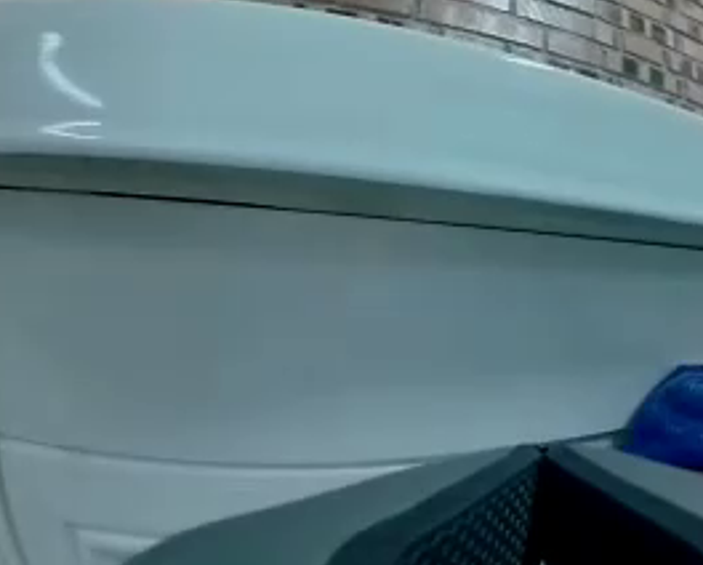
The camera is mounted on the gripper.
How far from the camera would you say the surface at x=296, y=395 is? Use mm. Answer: The surface at x=296, y=395 sits about 148 millimetres away.
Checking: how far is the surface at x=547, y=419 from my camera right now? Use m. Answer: 0.150 metres, roughly.
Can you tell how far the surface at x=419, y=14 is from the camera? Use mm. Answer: That's 594 millimetres.
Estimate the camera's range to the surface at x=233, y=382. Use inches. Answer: Approximately 5.8 inches.
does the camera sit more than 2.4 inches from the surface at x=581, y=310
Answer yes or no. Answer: yes
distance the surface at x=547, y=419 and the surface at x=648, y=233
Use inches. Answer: They're about 3.5 inches apart.
